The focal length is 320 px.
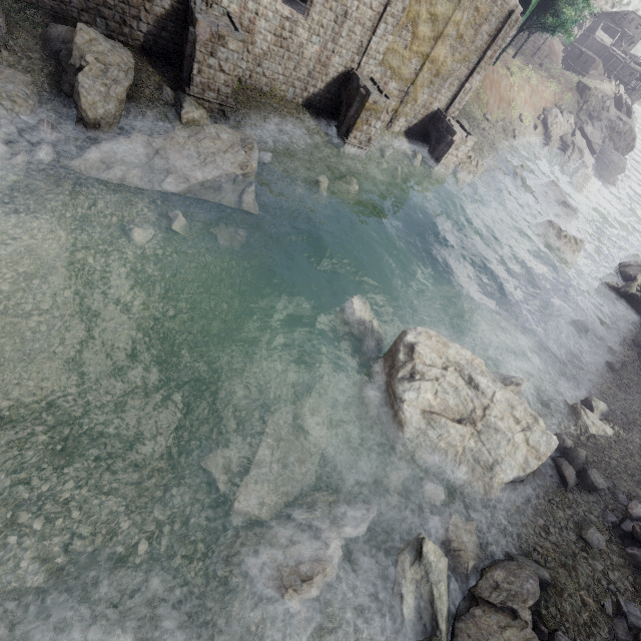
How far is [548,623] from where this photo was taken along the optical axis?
895cm

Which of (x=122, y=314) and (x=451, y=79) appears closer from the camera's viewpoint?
(x=122, y=314)

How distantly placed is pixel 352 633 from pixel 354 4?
2712cm

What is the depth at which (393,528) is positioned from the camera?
32.9ft

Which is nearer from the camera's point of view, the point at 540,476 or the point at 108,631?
the point at 108,631

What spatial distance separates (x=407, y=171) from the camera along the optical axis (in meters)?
24.9

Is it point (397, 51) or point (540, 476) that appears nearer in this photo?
point (540, 476)

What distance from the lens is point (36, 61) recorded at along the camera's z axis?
513 inches

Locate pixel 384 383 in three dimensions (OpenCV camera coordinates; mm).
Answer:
(2370, 2333, 11945)

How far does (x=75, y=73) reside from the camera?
12617 millimetres

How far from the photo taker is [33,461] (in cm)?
796

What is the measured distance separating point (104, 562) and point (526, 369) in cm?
1921

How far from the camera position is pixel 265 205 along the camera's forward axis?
647 inches

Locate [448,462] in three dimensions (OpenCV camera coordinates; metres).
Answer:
(4.48, 4.97, 11.24)

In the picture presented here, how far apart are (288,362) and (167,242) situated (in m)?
6.86

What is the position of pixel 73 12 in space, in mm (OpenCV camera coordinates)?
(-10833, -13513, 14062)

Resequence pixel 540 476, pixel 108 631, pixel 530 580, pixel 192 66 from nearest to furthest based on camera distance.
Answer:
pixel 108 631, pixel 530 580, pixel 540 476, pixel 192 66

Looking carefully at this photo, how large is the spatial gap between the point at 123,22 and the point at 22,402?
17.3m

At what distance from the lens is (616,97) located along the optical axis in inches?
2530

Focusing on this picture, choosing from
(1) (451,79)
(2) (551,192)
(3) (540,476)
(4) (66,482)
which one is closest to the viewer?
(4) (66,482)

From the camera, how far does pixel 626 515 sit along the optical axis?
38.7ft

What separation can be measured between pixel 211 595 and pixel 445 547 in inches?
256

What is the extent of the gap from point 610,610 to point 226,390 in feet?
44.2
